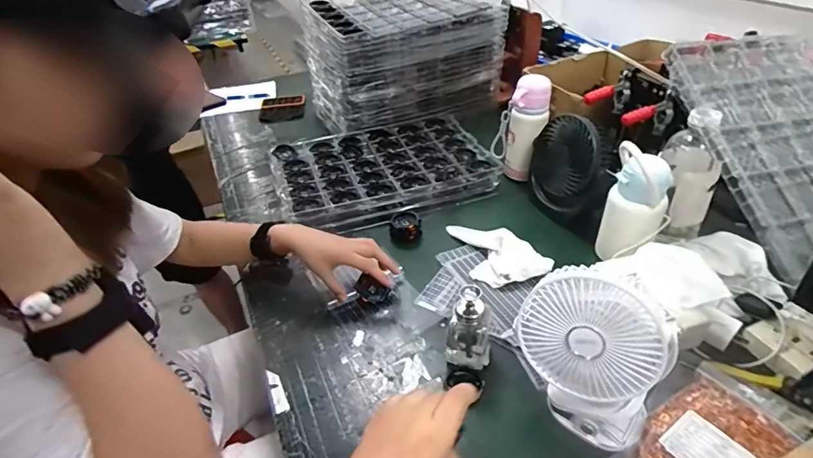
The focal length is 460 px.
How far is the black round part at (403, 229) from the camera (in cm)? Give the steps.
Edges: (405, 211), (405, 246)
Real span ≈ 6.4 cm
Span in pixels = 246 − 211 = 35 px
Depth = focal length × real span / span in pixels = 460 × 6.4 / 35 = 84.1 cm
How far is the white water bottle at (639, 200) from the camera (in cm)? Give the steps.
Edges: (631, 142), (601, 260)
Real span ≈ 18.5 cm
Span in pixels = √((631 − 601)² + (260 − 142)²) = 122 px
Depth = focal length × real span / span in pixels = 460 × 18.5 / 122 = 69.8 cm
